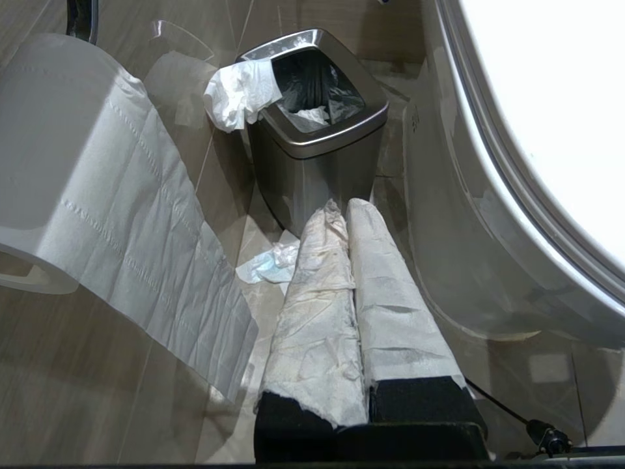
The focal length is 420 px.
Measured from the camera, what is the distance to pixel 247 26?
77.9 centimetres

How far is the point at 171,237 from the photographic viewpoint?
0.864ft

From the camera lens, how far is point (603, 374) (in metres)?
0.70

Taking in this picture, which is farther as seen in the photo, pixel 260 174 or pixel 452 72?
pixel 260 174

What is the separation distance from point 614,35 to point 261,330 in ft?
2.08

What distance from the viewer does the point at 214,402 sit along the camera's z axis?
0.72m

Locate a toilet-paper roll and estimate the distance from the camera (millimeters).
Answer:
(36, 175), 162 millimeters

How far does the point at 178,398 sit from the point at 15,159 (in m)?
0.50

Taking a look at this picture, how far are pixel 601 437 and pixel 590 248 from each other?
506 mm

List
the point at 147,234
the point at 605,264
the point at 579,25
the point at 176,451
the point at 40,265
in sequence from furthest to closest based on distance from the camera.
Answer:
the point at 176,451
the point at 579,25
the point at 605,264
the point at 147,234
the point at 40,265

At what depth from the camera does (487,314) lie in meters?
0.65

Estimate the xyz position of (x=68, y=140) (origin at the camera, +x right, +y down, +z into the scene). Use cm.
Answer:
(-10.2, -3.9, 17.2)

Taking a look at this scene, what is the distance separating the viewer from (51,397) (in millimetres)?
311

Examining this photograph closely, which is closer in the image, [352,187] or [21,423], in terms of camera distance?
[21,423]

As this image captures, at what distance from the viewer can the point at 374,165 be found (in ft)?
2.30

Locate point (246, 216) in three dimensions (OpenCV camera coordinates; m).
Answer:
(-0.138, -0.037, 0.884)

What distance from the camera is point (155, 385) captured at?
50.1 cm

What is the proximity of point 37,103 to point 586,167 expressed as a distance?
15.32 inches
